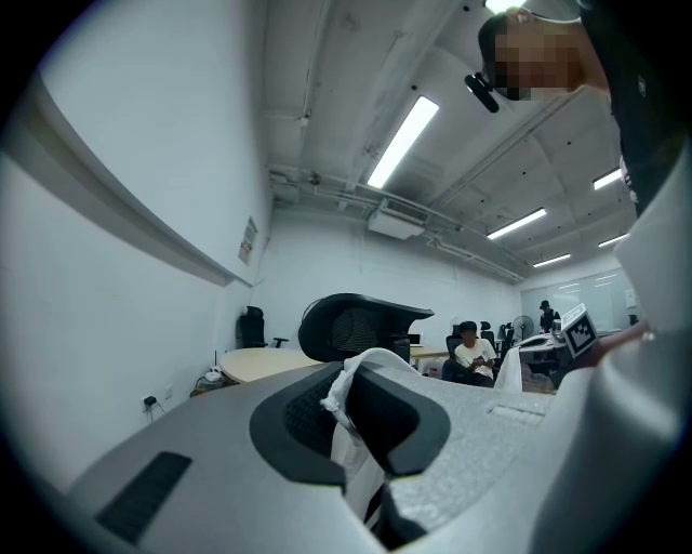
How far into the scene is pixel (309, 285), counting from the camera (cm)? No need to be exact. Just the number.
272
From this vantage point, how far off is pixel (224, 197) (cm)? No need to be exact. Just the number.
114
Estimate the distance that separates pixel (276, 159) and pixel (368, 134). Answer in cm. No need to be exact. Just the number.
130
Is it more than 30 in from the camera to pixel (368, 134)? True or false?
true
